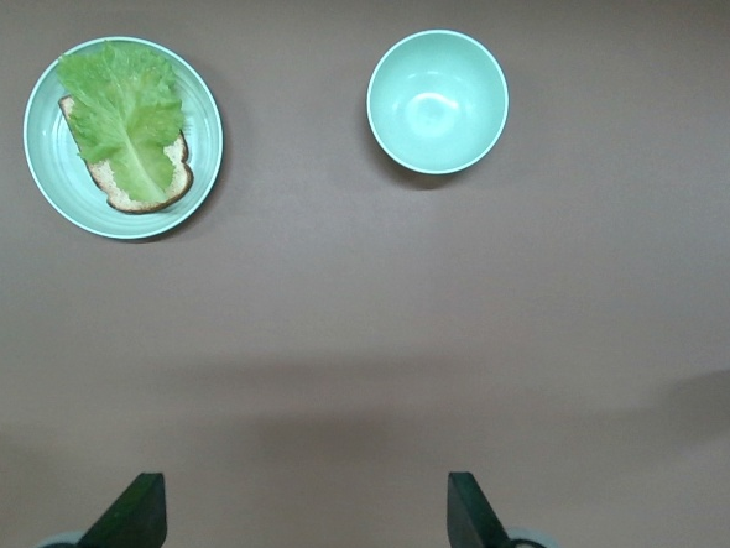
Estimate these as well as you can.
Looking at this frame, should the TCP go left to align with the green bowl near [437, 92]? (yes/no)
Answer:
No.
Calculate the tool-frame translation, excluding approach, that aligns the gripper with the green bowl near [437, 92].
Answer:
Right 113 millimeters, up 250 millimeters.
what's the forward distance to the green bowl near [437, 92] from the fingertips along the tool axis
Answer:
354 millimeters.
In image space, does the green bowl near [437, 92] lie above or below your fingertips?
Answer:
Above.
